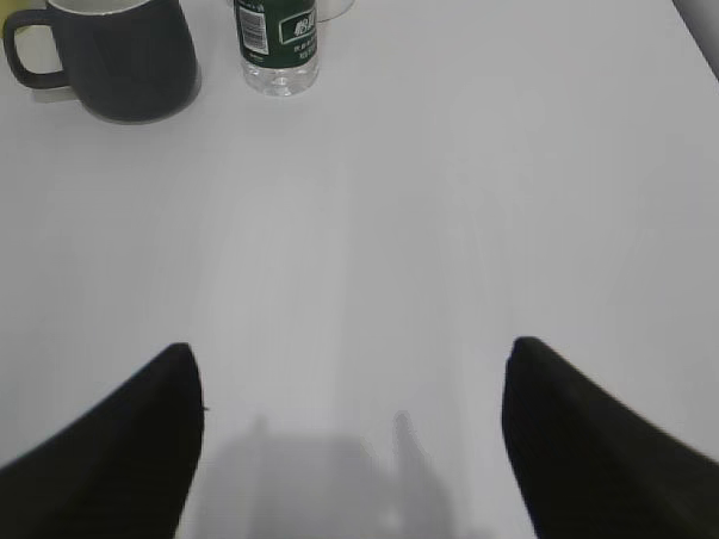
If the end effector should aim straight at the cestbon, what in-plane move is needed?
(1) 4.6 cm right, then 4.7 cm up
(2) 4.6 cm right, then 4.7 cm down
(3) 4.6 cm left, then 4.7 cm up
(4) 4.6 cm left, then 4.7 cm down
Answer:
3
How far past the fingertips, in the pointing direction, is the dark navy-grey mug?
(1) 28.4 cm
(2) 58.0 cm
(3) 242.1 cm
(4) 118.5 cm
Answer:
1
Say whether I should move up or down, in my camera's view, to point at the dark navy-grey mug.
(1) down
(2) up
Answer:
2
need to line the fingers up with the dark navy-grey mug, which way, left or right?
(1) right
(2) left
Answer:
2
